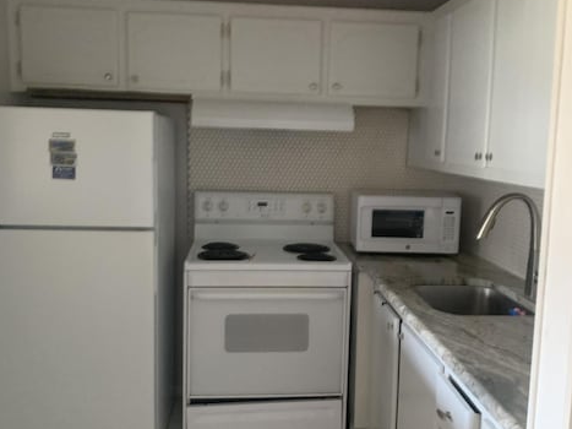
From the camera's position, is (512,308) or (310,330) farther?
(310,330)

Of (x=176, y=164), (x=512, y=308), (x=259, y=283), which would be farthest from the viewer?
(x=176, y=164)

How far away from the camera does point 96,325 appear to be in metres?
2.57

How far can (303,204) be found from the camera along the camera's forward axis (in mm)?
3270

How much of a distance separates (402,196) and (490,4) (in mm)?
1125

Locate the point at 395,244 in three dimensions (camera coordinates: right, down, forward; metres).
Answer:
(0.57, 0.16, 3.02)

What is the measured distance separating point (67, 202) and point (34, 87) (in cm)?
73

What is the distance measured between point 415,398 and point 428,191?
152cm

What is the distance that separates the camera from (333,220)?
131 inches

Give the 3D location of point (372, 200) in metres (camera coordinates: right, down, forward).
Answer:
(0.45, -0.07, 3.00)

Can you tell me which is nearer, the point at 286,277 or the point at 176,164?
the point at 286,277

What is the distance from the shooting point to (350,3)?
3242mm

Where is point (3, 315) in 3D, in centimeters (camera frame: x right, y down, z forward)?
(-121, 43, 254)

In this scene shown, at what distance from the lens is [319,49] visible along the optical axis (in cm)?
291

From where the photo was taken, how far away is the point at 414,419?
206 cm

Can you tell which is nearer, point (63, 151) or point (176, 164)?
point (63, 151)

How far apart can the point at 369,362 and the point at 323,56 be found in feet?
5.01

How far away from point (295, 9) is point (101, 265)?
1.53m

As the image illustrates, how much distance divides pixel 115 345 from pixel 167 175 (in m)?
0.83

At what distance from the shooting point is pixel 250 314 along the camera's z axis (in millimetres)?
2752

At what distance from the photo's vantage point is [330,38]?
2904 millimetres

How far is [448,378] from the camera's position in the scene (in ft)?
5.50

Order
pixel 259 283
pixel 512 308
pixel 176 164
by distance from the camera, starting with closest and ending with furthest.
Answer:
pixel 512 308
pixel 259 283
pixel 176 164
